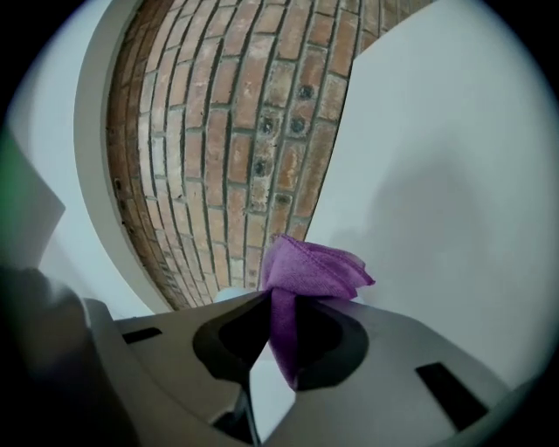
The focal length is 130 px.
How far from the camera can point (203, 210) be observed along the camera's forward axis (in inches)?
13.38

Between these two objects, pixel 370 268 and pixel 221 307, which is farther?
pixel 370 268

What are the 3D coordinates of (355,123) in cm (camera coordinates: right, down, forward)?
(13.5, -18.8, 18.8)

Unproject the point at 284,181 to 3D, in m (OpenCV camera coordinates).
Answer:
(0.004, -0.107, 0.308)

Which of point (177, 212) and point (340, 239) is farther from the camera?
point (177, 212)

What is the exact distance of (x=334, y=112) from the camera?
0.226 metres

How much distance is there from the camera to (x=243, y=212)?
0.348m

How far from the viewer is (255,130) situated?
0.247 meters

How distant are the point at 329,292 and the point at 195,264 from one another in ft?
1.763

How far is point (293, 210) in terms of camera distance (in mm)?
349

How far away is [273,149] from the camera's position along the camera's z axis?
27.0 centimetres

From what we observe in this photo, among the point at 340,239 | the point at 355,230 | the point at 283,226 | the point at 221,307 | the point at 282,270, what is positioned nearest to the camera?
the point at 221,307

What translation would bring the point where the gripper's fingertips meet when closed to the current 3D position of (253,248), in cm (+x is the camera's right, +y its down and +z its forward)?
(-8.5, 2.0, 30.5)

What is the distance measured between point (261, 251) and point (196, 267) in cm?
29.1

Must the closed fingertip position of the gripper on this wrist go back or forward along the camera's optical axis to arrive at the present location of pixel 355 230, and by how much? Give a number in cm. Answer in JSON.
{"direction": "forward", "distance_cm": 9.0}

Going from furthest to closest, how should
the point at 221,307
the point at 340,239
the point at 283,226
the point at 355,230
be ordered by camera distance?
the point at 283,226, the point at 340,239, the point at 355,230, the point at 221,307

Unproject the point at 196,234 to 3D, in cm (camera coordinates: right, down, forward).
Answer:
(-27.4, 2.8, 37.9)

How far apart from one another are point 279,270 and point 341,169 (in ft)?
0.774

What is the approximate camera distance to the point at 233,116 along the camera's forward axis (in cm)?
22.8

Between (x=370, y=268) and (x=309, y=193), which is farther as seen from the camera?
(x=309, y=193)

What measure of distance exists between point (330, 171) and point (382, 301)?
0.878 feet

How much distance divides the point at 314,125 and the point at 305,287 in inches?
12.26

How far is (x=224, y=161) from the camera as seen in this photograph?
0.910 feet

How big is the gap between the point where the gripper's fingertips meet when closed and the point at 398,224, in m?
0.150

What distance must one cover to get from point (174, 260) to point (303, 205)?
0.544m

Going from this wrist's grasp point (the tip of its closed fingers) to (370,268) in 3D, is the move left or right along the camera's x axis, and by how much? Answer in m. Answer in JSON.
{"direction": "right", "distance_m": 0.128}

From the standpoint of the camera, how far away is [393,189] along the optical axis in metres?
0.129
